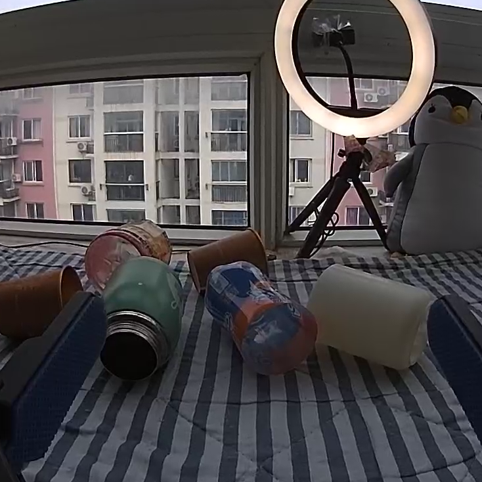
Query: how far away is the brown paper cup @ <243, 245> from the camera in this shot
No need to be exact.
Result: 0.48 meters
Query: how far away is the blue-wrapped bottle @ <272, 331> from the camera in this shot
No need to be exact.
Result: 0.30 meters
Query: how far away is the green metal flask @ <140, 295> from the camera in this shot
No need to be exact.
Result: 0.31 meters
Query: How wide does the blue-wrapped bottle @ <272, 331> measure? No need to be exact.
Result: 0.05 meters
